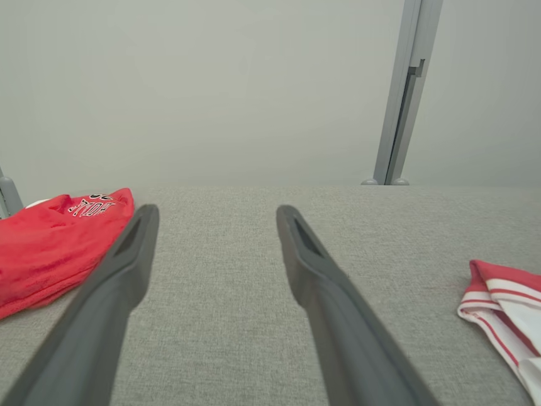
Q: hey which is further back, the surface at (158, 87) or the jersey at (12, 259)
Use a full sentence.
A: Of the surface at (158, 87) and the jersey at (12, 259), the camera is farther from the surface at (158, 87).
